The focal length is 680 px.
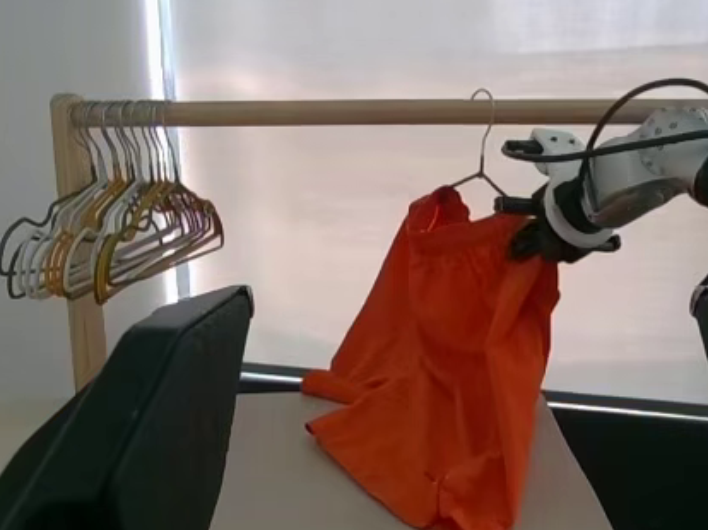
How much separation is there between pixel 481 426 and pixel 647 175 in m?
0.248

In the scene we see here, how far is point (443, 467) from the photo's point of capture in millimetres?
546

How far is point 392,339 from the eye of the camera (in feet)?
2.484

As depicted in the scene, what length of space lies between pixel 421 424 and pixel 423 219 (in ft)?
0.758

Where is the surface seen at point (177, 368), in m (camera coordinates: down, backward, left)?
(0.011, -0.076, 0.019)

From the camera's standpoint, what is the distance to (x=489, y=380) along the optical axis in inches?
22.66

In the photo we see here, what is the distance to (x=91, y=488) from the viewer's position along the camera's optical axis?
2.44 inches

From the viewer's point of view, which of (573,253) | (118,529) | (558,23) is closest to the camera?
(118,529)

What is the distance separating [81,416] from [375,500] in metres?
0.474

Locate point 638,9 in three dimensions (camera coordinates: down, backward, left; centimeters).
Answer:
(-43.0, -109.4, -47.7)

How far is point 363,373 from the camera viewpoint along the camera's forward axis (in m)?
0.750

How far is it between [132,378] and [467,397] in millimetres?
557

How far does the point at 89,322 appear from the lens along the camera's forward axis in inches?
31.08

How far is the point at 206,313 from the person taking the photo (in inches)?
3.48

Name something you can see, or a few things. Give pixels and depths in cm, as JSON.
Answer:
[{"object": "bright orange fabric shorts", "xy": [443, 351], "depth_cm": 66.1}, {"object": "wooden rail", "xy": [426, 115], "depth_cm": 67.2}]

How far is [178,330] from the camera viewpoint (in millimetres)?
80

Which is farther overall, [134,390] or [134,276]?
[134,276]

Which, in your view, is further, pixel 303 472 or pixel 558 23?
pixel 558 23
